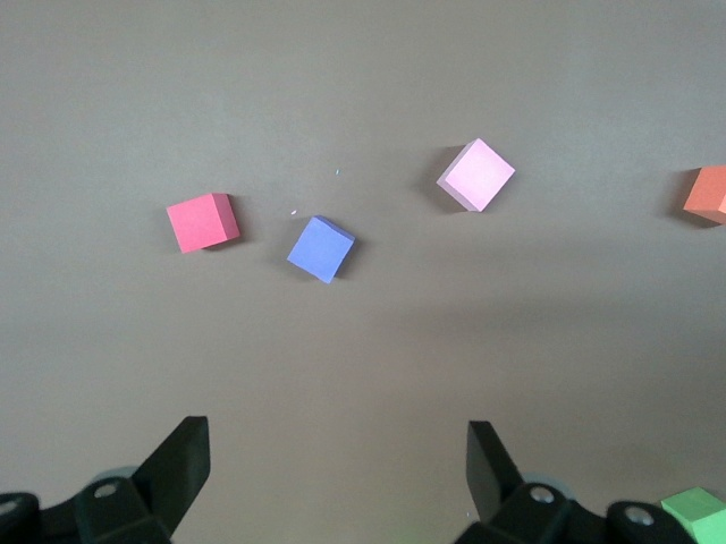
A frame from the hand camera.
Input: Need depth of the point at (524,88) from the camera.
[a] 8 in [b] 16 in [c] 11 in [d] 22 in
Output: d
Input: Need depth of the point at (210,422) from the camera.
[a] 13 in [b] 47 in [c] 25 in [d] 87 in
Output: c
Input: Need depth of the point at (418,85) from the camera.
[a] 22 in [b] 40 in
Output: a
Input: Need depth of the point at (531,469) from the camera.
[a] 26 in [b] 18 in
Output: a
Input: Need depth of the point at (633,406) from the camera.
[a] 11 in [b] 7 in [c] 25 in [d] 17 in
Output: c
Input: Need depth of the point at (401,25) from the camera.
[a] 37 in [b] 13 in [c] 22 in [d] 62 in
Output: c
